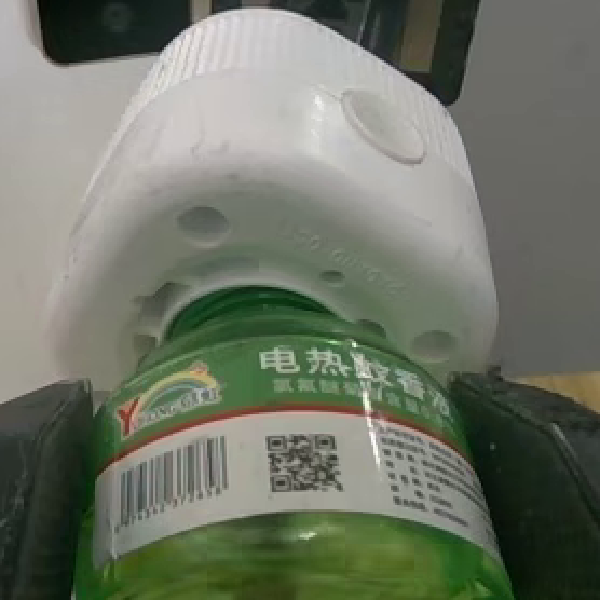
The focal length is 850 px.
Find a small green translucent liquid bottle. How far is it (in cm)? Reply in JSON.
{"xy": [290, 573], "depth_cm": 6.9}
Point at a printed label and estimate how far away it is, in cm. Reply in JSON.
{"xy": [253, 428], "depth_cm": 7.3}
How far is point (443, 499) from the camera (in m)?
0.07
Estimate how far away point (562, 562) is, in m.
0.07
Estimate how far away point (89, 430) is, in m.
0.09
